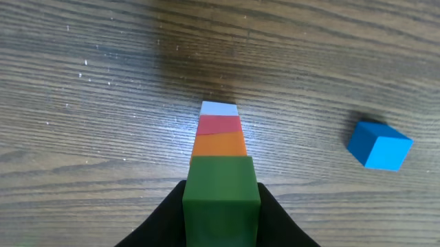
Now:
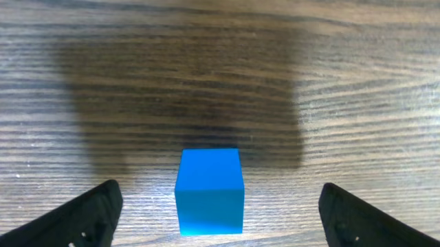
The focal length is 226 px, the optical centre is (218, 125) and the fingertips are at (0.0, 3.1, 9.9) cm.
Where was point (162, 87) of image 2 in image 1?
[365, 84]
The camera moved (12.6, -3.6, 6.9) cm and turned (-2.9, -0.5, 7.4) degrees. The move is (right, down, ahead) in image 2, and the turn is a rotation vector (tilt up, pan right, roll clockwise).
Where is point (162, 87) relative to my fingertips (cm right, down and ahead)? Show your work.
In image 1: (365, 84)
Lens distortion: small
Without the rotation = (365, 84) rotated by (2.9, 0.5, -7.4) degrees = (362, 53)
Disparity in x = 362 - 162 = 200 px
Pixels from centre = 362 - 218 = 144 px
Depth = (focal length * move right - pixels from centre * move ahead) / disparity = (226 * 12.6 - 144 * 6.9) / 200 = (2847.6 - 993.6) / 200 = 1854 / 200 = 9.3 cm
Right of the camera = (x - centre x) * depth / focal length = (162 - 218) * 9.3 / 226 = -2.3 cm
Down from the camera = (y - centre y) * depth / focal length = (87 - 125) * 9.3 / 226 = -1.6 cm
From the fingertips = (right, down, depth) - fingertips = (-2.3, -1.6, 9.3) - (0.0, 3.1, 9.9) = (-2.3, -4.7, -0.6) cm
If I closed now, would that point be between the fingertips? no
